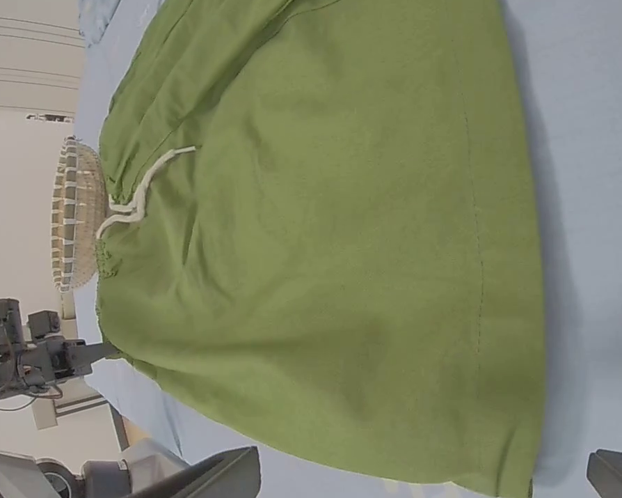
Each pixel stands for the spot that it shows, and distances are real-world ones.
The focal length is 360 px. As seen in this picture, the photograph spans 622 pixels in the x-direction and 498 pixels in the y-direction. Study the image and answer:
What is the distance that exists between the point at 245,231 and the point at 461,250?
13.7 centimetres

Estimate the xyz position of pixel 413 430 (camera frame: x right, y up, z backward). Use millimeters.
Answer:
(36, -68, -121)

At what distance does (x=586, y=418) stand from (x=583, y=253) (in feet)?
0.18

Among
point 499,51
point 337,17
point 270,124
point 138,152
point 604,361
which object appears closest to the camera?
point 604,361

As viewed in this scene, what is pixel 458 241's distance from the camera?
0.380 feet

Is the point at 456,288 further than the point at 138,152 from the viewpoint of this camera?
No

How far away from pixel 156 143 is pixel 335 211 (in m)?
0.22

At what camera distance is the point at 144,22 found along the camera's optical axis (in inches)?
19.74

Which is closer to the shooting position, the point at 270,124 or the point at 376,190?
the point at 376,190

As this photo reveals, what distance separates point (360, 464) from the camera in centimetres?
14.0

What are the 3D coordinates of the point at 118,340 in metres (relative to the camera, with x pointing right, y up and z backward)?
(-0.195, -0.085, -0.348)

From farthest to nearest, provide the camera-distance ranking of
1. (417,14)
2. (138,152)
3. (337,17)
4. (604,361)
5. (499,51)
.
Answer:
(138,152)
(337,17)
(417,14)
(499,51)
(604,361)

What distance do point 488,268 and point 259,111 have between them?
0.16 metres

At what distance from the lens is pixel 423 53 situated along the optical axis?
128mm

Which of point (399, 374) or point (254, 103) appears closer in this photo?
point (399, 374)

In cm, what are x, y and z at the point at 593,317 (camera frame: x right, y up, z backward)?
(8.3, -2.0, -8.4)

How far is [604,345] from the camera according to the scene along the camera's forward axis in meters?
0.08

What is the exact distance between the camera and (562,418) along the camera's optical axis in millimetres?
90

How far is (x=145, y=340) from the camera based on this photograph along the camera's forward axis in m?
0.31

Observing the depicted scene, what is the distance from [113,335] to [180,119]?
0.22m

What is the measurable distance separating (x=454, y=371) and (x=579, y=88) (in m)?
0.10

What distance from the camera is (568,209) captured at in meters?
0.09

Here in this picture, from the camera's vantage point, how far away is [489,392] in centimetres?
10.5
